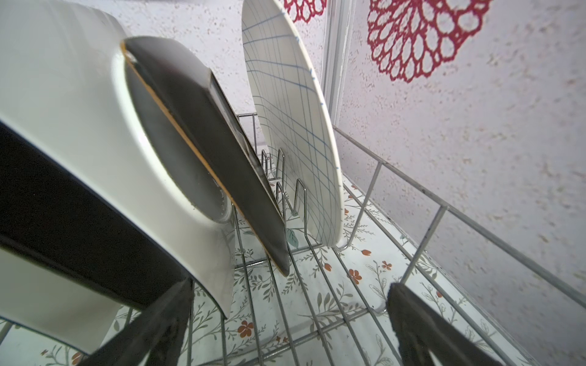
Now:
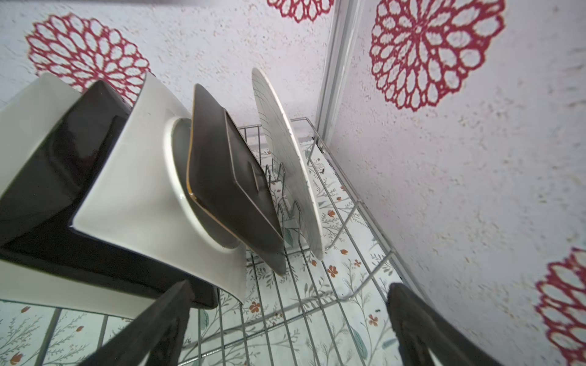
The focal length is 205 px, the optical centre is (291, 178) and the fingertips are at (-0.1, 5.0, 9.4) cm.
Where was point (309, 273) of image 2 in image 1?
[325, 278]
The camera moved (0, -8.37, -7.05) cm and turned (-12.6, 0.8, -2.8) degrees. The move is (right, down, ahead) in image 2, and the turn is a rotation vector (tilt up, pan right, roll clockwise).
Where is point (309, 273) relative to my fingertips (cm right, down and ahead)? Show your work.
Same point in image 1: (325, 278)
Lens distortion: small
Corrected for the turn = (325, 278) rotated by (12.6, -0.8, 2.8) degrees = (316, 228)
Parallax in y = 228 - 273 = -45 px
Pixels from centre = 228 - 178 = 50 px
Depth = (focal length × move down - pixels from centre × move ahead) / parallax = (205 × (-8.37) - 50 × (-7.05)) / (-45) = (-1715.85 - (-352.5)) / (-45) = -1363.35 / (-45) = 30.3 cm
Right of the camera ≈ 2.7 cm
Down from the camera ≈ 13.2 cm
Offset = (right, down, depth) - fingertips = (2.7, 13.2, 30.3) - (-0.1, 5.0, 9.4) = (2.8, 8.2, 20.9) cm
If I closed now, would that point be between the fingertips? no
